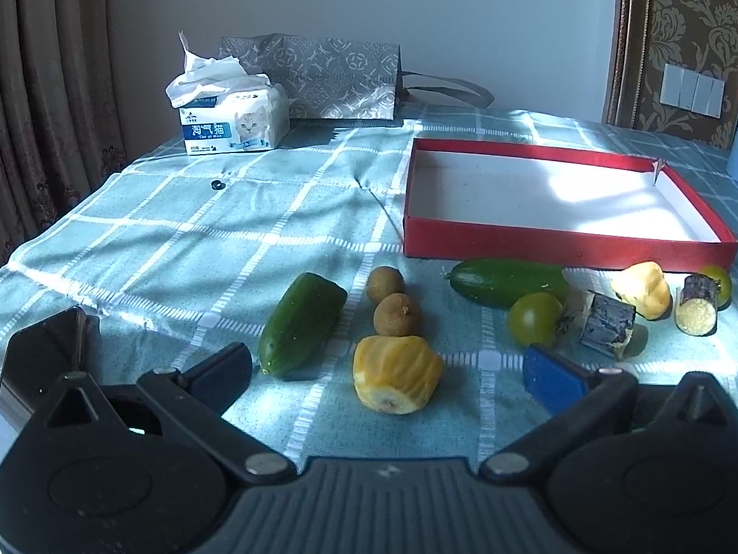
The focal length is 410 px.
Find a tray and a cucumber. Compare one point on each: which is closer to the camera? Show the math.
Tray: pixel (566, 248), depth ≈ 28.9 cm
Cucumber: pixel (302, 329), depth ≈ 21.6 cm
Comparison: 21.6 < 28.9
Closer: cucumber
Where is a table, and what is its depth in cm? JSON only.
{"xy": [179, 226], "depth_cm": 34.9}
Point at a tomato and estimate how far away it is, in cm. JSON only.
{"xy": [536, 317], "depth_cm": 22.0}
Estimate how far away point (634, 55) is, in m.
0.648
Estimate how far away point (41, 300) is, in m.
0.251
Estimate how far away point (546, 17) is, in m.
0.718
